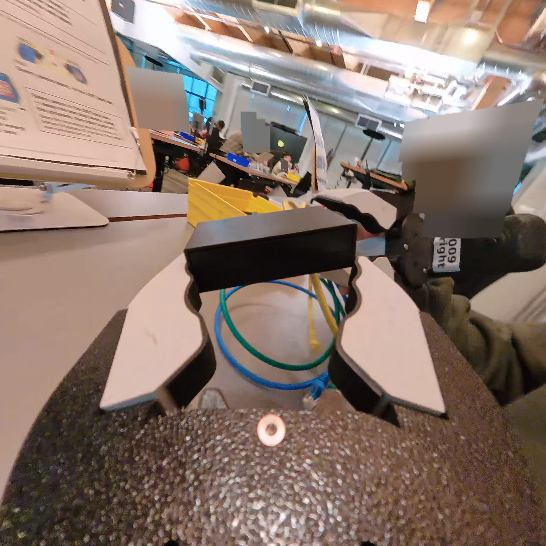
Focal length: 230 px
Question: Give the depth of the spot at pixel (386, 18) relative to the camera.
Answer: 2.69 m

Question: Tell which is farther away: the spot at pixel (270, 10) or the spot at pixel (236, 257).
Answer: the spot at pixel (270, 10)

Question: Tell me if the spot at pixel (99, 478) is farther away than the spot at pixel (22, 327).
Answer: no

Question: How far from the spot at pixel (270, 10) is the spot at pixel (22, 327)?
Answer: 4.48 m

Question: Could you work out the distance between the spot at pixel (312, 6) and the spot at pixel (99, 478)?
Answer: 4.44 m

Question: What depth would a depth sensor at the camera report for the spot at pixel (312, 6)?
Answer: 2.88 m

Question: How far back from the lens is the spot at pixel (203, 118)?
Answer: 4.56 m

